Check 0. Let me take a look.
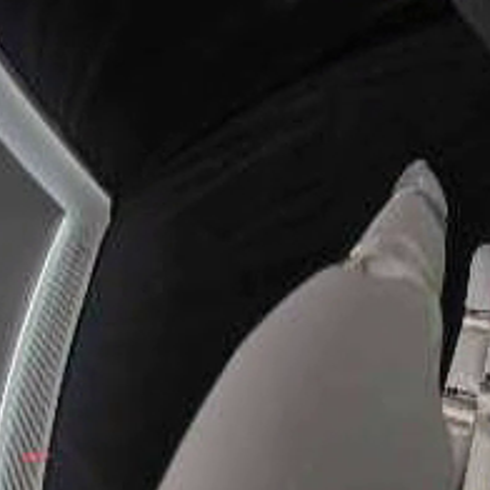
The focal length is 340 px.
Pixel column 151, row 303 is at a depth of 120 cm.
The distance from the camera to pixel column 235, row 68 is 149 cm.
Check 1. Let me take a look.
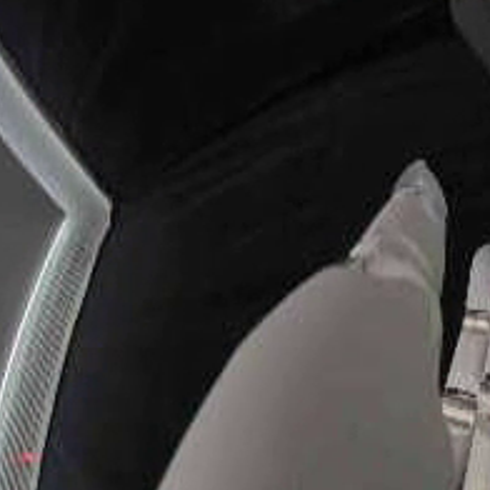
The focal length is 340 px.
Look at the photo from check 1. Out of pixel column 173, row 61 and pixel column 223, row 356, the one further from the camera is pixel column 173, row 61.
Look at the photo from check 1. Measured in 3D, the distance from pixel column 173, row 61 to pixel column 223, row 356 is 104 cm.
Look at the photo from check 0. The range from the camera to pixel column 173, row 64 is 147 cm.
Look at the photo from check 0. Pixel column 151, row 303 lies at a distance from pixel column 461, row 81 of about 120 cm.
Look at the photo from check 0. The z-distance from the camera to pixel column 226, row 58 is 146 cm.
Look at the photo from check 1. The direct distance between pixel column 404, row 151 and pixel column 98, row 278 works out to 132 cm.
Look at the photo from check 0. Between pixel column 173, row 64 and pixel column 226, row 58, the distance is 22 cm.
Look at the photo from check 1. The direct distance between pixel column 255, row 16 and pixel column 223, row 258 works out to 79 cm.
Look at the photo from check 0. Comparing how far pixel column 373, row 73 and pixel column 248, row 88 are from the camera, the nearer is pixel column 373, row 73.
